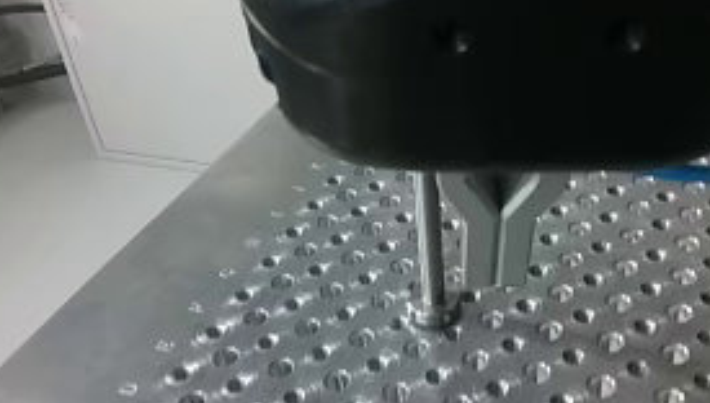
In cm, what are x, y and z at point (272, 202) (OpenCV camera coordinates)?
(-3.5, 0.1, 34.2)

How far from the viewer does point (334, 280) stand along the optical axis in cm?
29.3

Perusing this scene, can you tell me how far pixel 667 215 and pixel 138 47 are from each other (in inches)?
56.53

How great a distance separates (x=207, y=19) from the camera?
1.492m

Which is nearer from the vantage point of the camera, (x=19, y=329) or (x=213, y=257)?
(x=213, y=257)

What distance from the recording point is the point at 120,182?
174.6 cm

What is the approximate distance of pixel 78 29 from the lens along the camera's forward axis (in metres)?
1.629

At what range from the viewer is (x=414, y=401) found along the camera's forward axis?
0.240m

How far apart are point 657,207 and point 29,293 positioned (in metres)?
1.372

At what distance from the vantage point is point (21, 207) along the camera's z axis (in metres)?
1.703

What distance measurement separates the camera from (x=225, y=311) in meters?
0.285

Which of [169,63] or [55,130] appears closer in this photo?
[169,63]

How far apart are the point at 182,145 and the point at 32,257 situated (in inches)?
14.33

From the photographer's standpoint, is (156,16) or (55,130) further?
(55,130)

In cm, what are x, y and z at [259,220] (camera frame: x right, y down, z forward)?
(-3.9, 0.8, 33.1)

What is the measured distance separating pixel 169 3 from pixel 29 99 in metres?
0.799

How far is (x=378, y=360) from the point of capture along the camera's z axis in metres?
0.257
